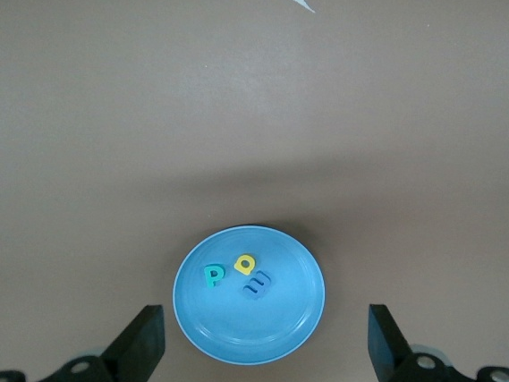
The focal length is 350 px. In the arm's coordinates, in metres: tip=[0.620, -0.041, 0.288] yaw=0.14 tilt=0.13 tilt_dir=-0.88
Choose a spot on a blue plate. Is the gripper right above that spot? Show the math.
Blue plate: at (251, 319)
Going straight down, the gripper lands at: (265, 184)
Offset right in the image ≈ -0.026 m
Offset up in the image ≈ -0.188 m
Image right, in the arm's axes = (cos(yaw), sin(yaw)) = (cos(0.14), sin(0.14)) = (0.990, 0.140)
Image up, in the arm's axes = (-sin(yaw), cos(yaw)) = (-0.140, 0.990)
Move = offset right × image right + offset up × image up = -0.026 × (0.990, 0.140) + (-0.188) × (-0.140, 0.990) = (0.001, -0.190) m
Target = tip + move = (0.620, -0.041) + (0.001, -0.190) = (0.621, -0.231) m
Length of the move = √(0.001² + (-0.190)²) = 0.190 m
Lined up (within 0.02 m)? 0.190 ≥ 0.02, so no
